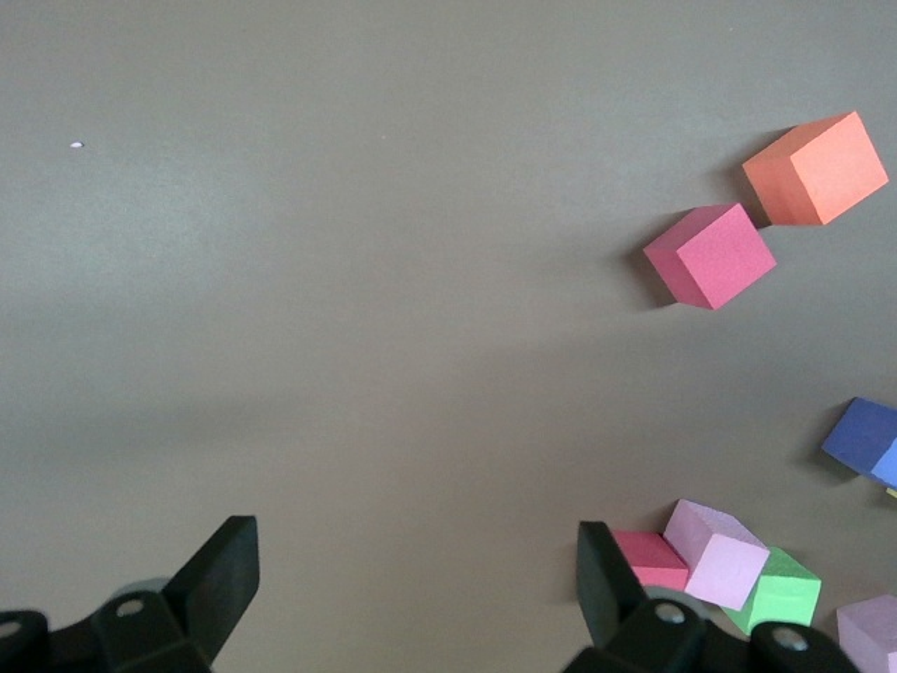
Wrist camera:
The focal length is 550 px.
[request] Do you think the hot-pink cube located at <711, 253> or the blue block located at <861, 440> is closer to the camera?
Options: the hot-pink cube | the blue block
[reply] the hot-pink cube
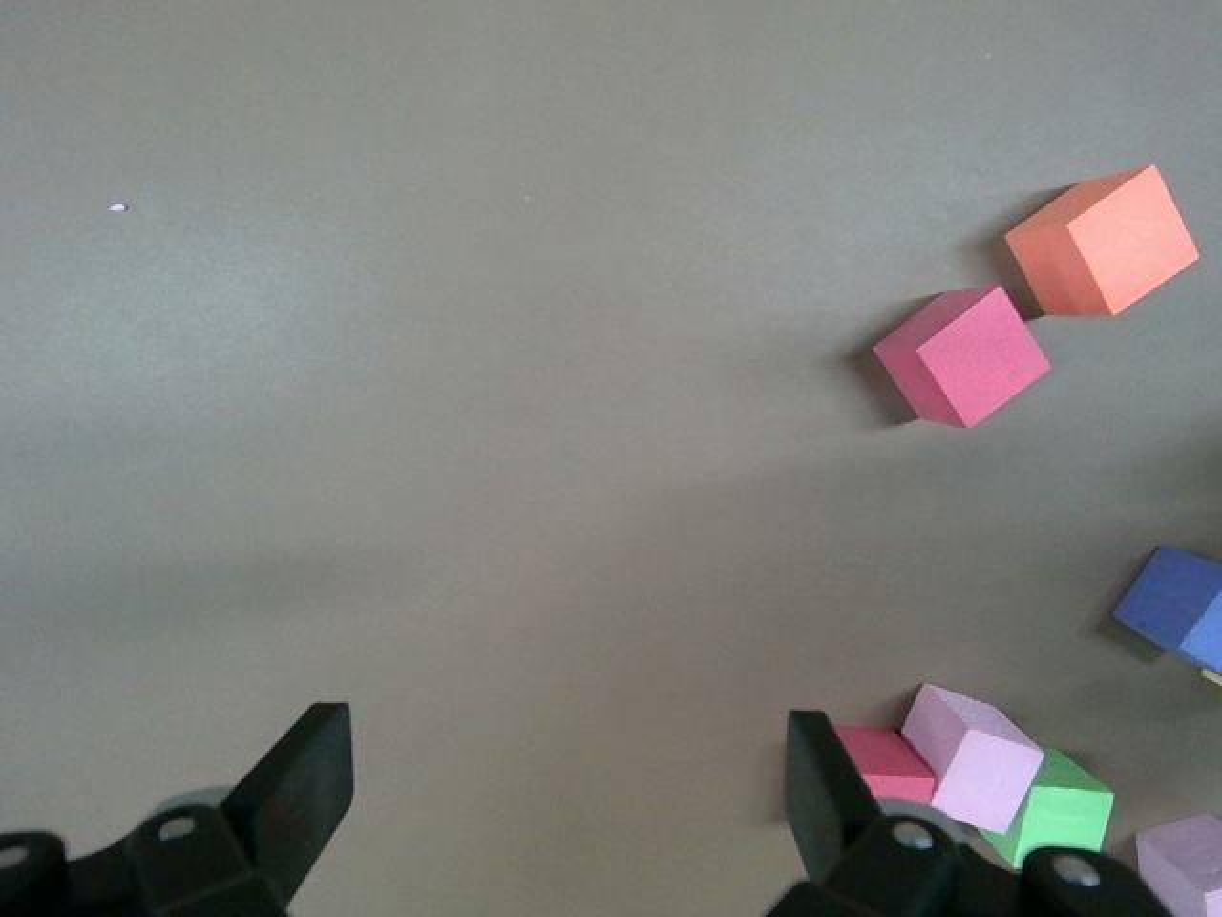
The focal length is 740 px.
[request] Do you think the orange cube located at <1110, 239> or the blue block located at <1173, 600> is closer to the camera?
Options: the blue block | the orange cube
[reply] the orange cube
